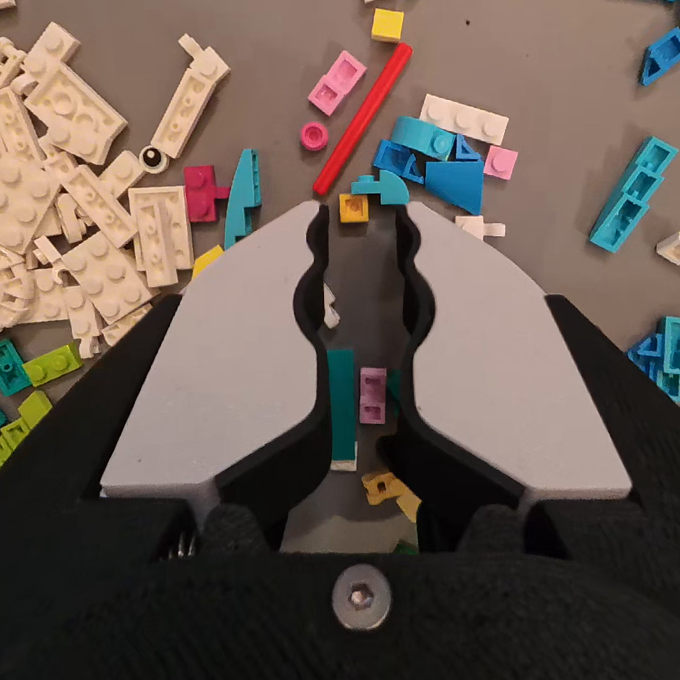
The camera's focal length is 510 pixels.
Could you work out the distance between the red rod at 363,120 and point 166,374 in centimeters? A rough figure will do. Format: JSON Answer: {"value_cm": 9}
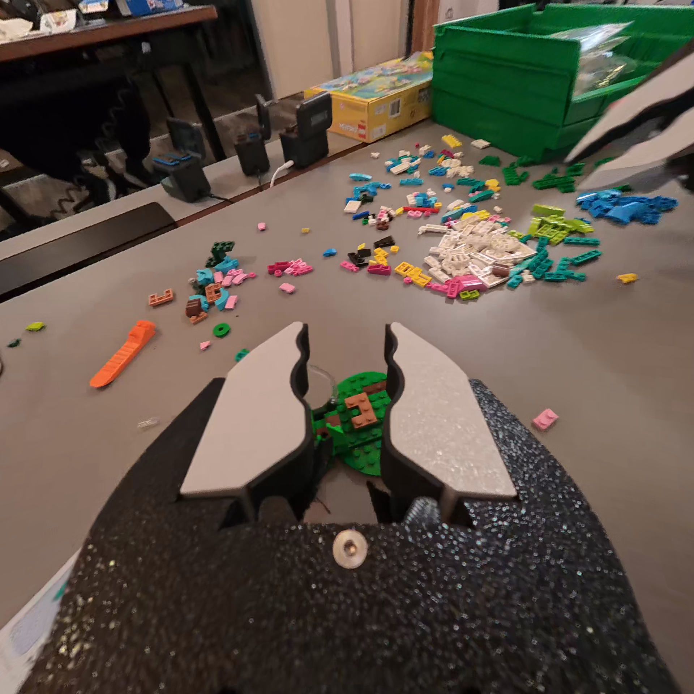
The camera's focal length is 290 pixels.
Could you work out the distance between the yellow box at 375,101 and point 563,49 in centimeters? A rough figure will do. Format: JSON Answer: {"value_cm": 27}
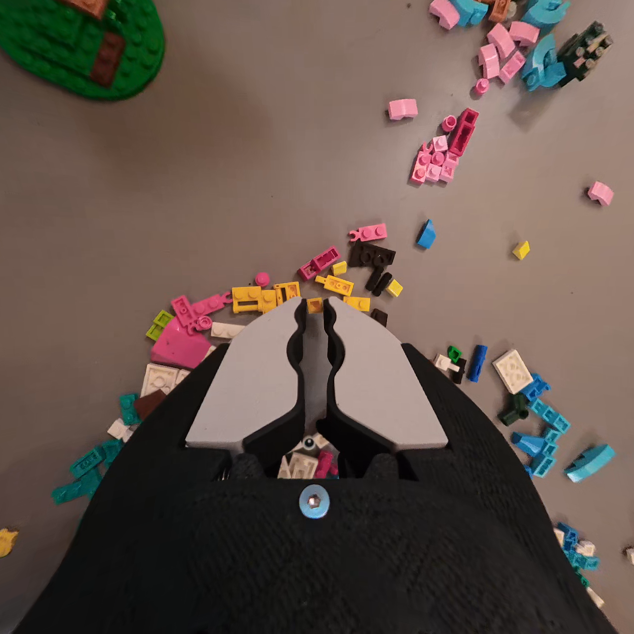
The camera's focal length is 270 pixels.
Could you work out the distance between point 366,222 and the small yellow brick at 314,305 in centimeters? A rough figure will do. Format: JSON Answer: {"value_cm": 6}
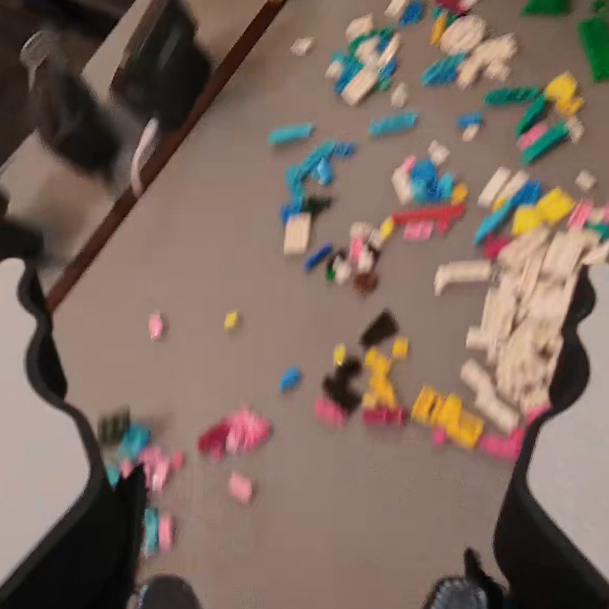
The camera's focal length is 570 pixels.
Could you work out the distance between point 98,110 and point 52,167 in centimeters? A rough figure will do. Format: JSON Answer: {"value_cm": 7}
